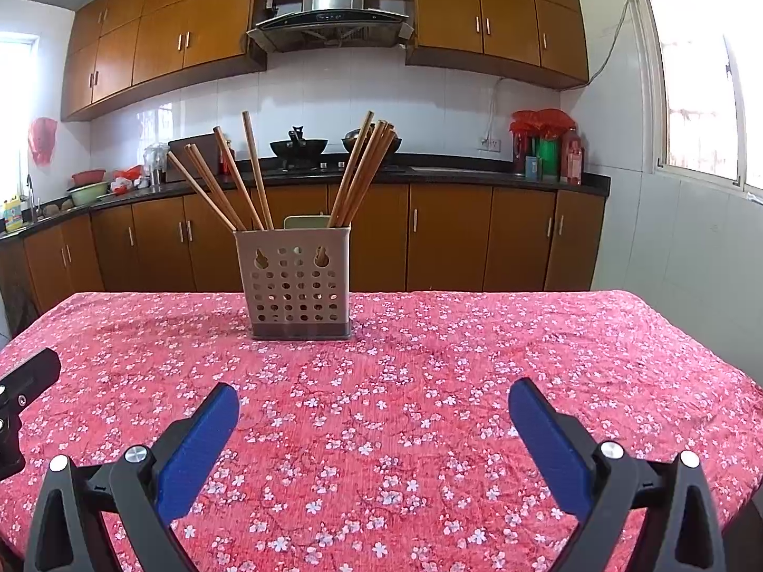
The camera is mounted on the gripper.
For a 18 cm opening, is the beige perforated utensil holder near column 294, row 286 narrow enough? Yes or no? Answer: Yes
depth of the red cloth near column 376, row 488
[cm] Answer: 21.2
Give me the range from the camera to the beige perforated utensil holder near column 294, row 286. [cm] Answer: 38.0
